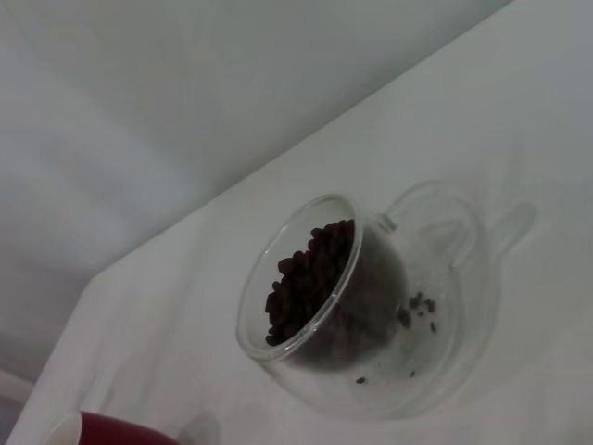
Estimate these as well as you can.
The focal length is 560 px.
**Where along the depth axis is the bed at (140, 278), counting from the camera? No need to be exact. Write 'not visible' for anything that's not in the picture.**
not visible

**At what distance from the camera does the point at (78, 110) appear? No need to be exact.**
~593 millimeters

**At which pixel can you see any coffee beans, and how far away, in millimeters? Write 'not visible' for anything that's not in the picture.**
(310, 279), 259 millimeters

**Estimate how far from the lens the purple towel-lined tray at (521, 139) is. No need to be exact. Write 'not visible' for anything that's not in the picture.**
not visible

